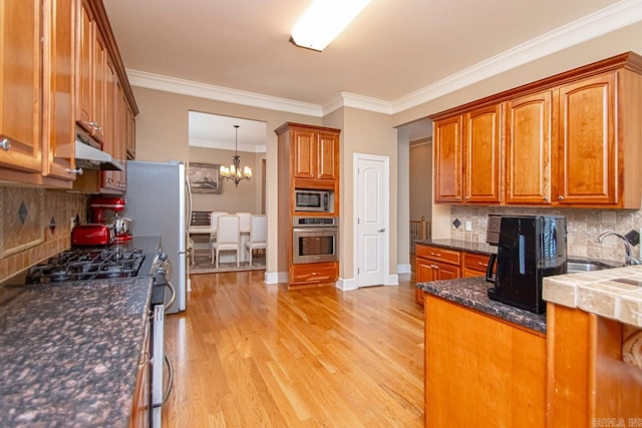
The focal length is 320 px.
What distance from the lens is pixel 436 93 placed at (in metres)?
4.24

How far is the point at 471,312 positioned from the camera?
1284 millimetres

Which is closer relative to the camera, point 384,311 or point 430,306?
point 430,306

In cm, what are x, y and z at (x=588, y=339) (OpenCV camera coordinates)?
(75, 35, 90)

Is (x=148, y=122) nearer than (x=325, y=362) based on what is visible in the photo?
No

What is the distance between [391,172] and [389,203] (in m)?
0.50

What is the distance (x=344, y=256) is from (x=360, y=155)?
59.4 inches

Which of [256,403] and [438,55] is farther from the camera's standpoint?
[438,55]

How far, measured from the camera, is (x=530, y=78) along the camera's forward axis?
3.21 m

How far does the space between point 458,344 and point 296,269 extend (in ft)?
11.0

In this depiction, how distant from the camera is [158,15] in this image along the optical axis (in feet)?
9.04

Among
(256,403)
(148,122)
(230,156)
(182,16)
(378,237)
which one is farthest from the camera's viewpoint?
(230,156)

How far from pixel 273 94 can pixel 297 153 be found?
97 cm

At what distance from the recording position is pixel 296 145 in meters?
4.58

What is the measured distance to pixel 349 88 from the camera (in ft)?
14.6

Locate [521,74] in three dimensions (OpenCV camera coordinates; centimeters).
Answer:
(204, -142, 329)

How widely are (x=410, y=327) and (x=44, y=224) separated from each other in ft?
9.95

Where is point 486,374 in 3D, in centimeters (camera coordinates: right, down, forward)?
(63, 61, 123)

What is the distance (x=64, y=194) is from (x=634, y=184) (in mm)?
4178

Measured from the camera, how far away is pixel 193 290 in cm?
448

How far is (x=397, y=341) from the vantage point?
9.34 ft

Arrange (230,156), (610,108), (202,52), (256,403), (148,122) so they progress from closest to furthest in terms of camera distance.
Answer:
(256,403) < (610,108) < (202,52) < (148,122) < (230,156)

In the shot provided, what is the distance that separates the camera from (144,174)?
3311 mm
